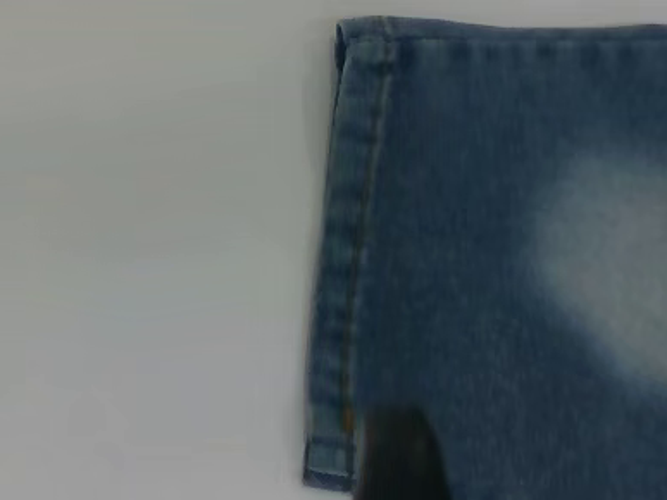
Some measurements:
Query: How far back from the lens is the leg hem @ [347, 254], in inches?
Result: 16.2in
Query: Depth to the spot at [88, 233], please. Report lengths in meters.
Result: 0.407m
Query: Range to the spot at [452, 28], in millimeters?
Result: 446mm
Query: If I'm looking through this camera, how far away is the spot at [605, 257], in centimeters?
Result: 41.9cm
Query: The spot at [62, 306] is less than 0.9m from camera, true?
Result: Yes
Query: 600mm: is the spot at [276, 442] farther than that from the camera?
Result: No
